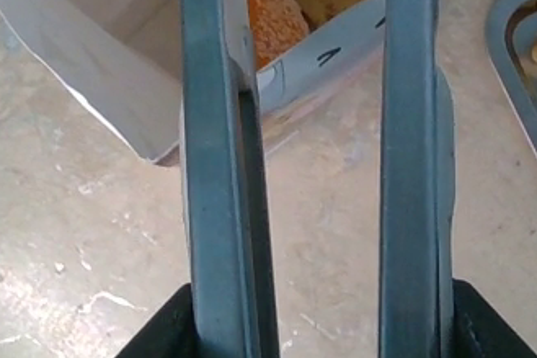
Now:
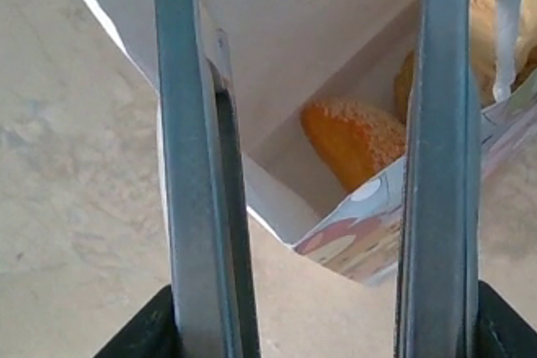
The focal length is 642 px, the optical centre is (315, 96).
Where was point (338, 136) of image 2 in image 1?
hidden
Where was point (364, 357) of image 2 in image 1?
hidden
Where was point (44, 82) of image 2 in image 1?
out of view
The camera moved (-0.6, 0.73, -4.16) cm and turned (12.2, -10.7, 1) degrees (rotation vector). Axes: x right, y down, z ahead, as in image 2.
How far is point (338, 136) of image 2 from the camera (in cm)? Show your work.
Match in image 1: hidden, so can't triangulate
Depth: about 41.7 cm
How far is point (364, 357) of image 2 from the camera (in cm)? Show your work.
Match in image 1: hidden, so can't triangulate
Depth: about 41.1 cm
